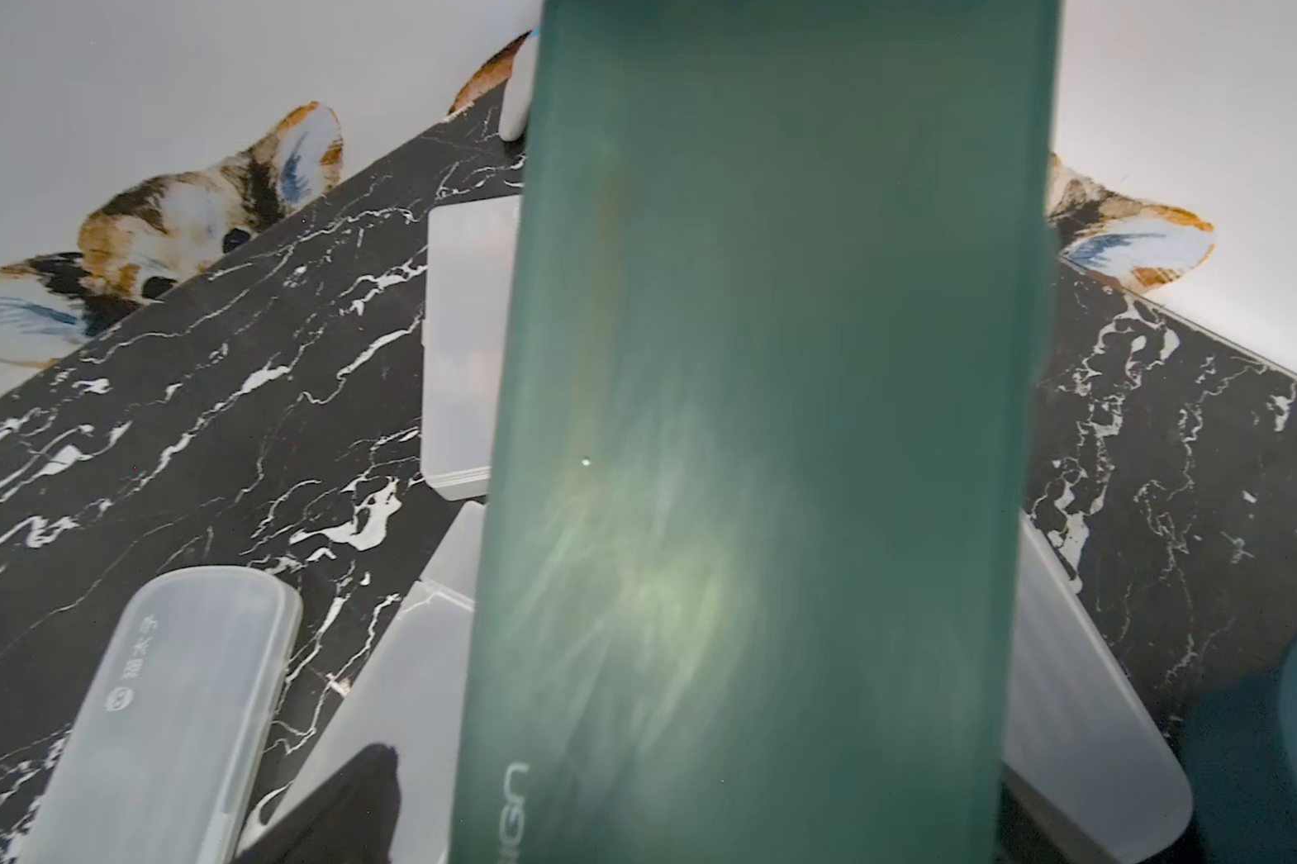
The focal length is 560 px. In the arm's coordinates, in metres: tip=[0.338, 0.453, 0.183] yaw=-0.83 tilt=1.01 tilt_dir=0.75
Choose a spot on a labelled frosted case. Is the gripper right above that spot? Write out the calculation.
Labelled frosted case: pixel (144, 801)
Going straight down, the gripper lands at: (678, 798)
Error right in the image ≈ -0.213 m
Error up in the image ≈ -0.005 m
Image right, in the arm's axes = (cos(yaw), sin(yaw)) = (cos(-0.83), sin(-0.83)) = (0.675, -0.738)
Image up, in the arm's axes = (-sin(yaw), cos(yaw)) = (0.738, 0.675)
Move = error right × image right + error up × image up = -0.213 × (0.675, -0.738) + (-0.005) × (0.738, 0.675) = (-0.147, 0.154) m
New position = tip + move = (0.338, 0.453) + (-0.147, 0.154) = (0.191, 0.607) m
Length of the move = √((-0.147)² + 0.154²) = 0.213 m
Lined up (within 0.02 m)? 0.213 ≥ 0.02, so no
